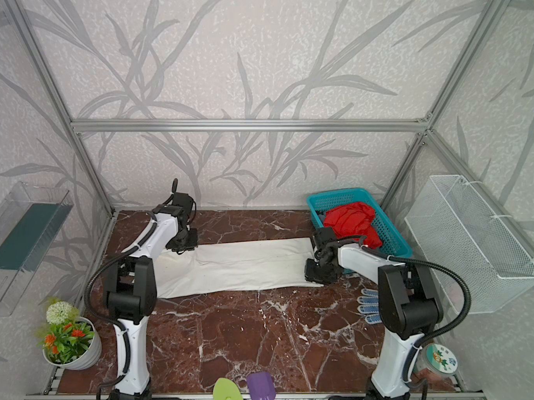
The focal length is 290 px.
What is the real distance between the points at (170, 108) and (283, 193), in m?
0.567
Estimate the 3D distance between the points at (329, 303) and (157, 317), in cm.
57.3
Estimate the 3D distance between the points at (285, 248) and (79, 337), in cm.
72.8
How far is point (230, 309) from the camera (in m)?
0.948
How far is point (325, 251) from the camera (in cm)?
77.6
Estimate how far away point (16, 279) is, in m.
0.586
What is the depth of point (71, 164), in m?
1.017
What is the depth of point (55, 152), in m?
0.927
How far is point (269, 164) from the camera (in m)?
1.123
